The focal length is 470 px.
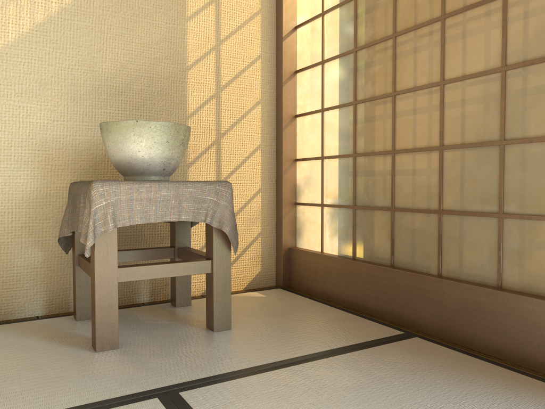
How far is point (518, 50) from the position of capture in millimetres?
1562

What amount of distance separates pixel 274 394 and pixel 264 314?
0.81 meters

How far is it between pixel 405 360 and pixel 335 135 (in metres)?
1.22

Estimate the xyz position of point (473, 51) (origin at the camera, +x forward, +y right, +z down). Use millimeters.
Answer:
(1707, 727, -552)

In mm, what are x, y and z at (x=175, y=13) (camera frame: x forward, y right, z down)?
(2395, -490, -968)

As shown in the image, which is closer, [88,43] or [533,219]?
[533,219]

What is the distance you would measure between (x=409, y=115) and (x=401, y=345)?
929 millimetres

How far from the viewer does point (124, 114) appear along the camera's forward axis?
2.28 metres

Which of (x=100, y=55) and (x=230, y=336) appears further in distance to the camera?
(x=100, y=55)

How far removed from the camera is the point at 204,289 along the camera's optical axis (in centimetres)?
253

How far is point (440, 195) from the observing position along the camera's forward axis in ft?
6.02

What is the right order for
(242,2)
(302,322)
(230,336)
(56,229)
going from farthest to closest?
1. (242,2)
2. (56,229)
3. (302,322)
4. (230,336)

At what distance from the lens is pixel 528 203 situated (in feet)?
5.07

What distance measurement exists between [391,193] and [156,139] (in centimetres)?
102

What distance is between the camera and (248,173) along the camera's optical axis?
2.64m

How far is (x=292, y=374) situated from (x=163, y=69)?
5.37 feet

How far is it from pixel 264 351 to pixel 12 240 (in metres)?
1.23

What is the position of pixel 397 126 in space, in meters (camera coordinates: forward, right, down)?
(2.03, 0.54, -0.34)

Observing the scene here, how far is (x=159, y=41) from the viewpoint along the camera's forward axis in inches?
92.8

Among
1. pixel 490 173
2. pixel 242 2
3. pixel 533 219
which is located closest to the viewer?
pixel 533 219

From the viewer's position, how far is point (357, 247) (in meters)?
2.27

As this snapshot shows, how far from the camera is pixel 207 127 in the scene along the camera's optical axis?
250cm

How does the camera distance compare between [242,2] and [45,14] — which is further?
[242,2]
